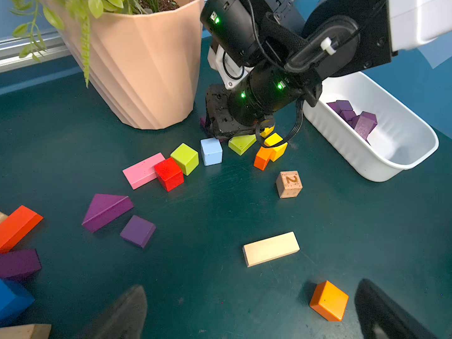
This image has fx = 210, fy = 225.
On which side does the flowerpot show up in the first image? Left.
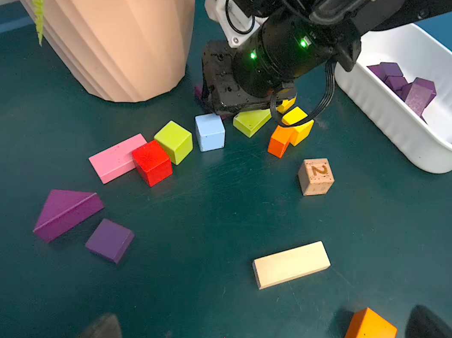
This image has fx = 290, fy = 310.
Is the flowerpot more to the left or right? Left.
